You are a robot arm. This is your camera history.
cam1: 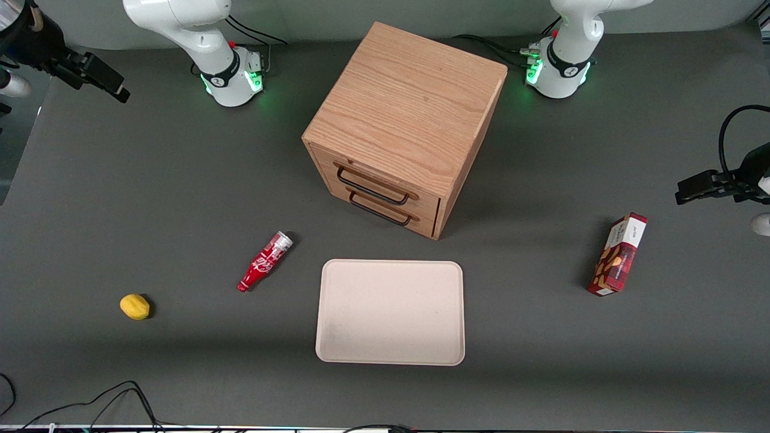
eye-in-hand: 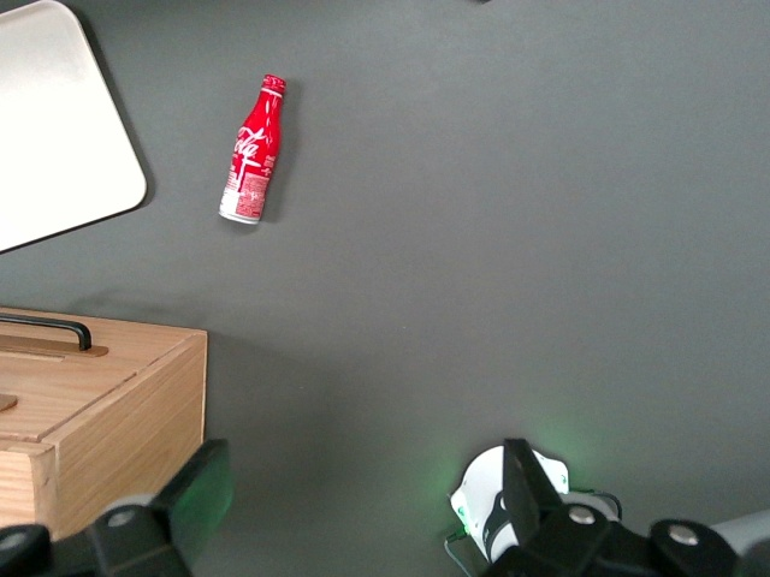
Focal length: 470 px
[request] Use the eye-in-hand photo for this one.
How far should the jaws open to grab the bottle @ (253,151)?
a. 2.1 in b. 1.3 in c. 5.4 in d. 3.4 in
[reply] a
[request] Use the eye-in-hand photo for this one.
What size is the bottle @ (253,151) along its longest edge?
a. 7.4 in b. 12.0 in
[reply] a
